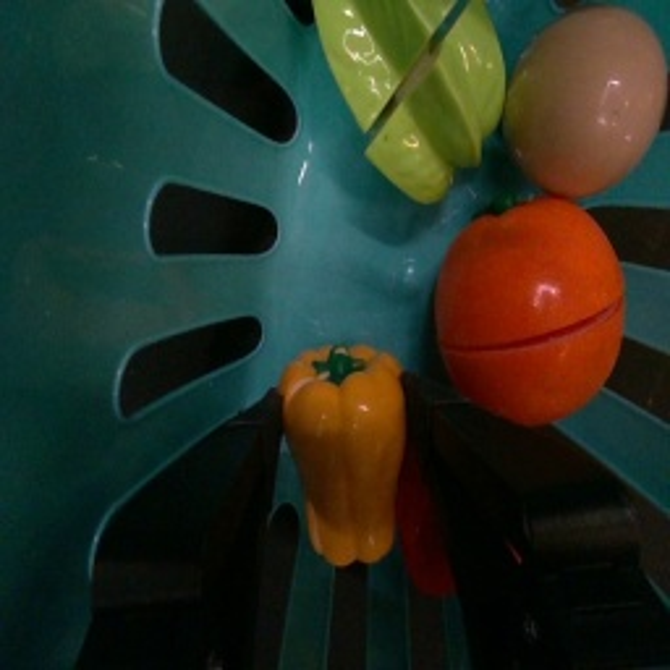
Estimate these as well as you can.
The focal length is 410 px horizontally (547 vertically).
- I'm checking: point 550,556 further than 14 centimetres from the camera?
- no
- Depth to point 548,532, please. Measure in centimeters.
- Looks like 7.1 centimetres.
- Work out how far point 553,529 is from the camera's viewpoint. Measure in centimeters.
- Close to 7.1 centimetres.
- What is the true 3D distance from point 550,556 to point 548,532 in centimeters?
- 0.3 centimetres
